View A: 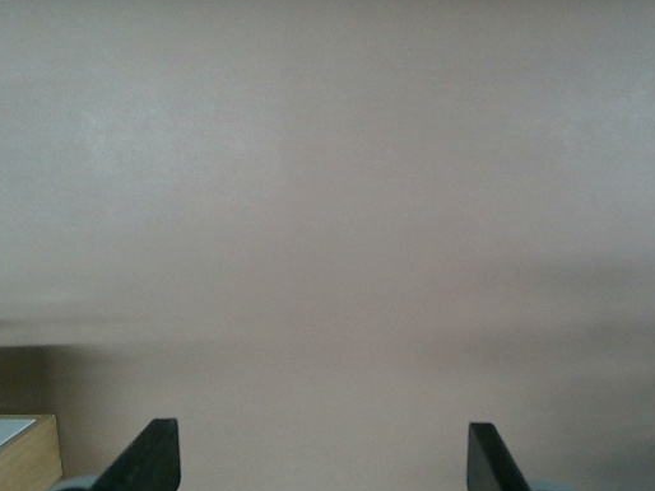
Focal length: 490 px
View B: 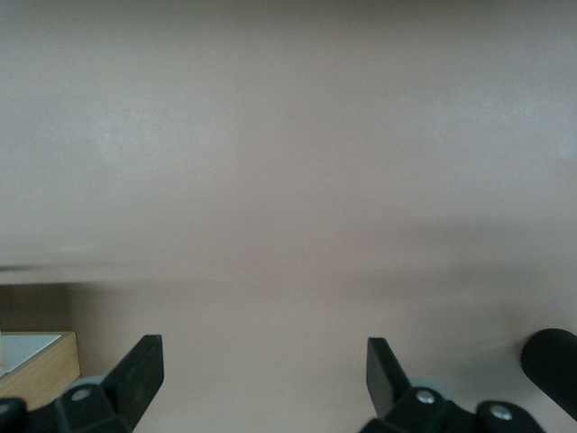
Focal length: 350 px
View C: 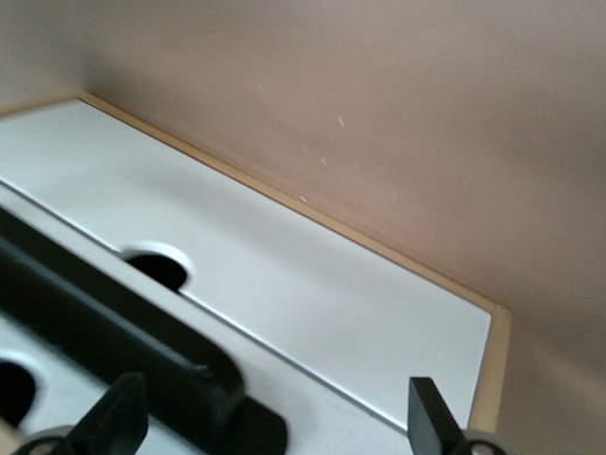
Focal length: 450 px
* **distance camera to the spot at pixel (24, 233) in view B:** 531 mm
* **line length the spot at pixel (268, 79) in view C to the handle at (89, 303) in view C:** 162 mm
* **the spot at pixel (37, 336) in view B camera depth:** 529 mm
